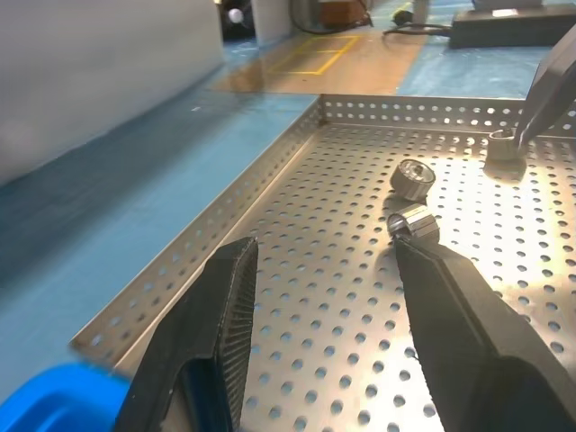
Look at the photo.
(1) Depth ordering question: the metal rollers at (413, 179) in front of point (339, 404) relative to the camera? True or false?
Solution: false
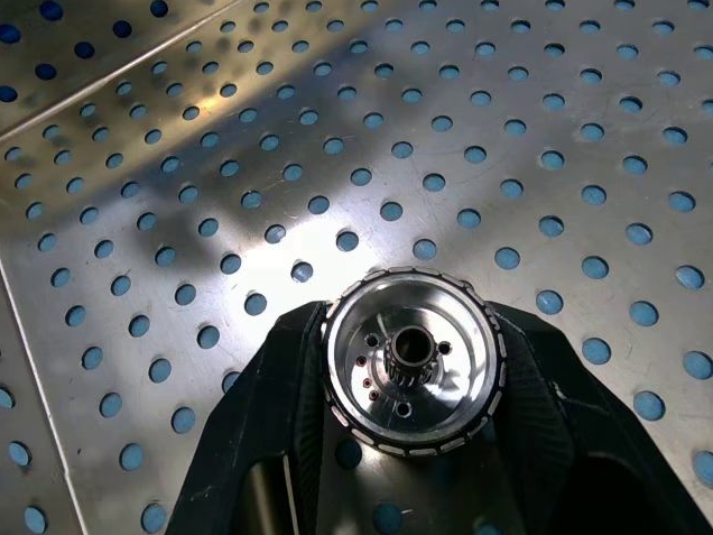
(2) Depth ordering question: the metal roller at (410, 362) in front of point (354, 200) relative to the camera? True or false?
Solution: true
